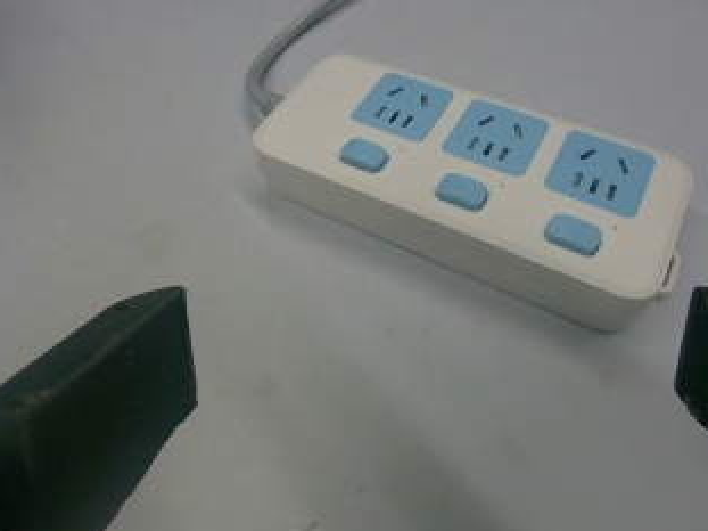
<question>Taking max over x of the image's centre point and the power strip, which would be picked, the object or the centre?</question>
<answer>the object</answer>
<question>The power strip would fall on which page of a book spread, left or right, if the image is printed mirrored?</question>
<answer>left</answer>
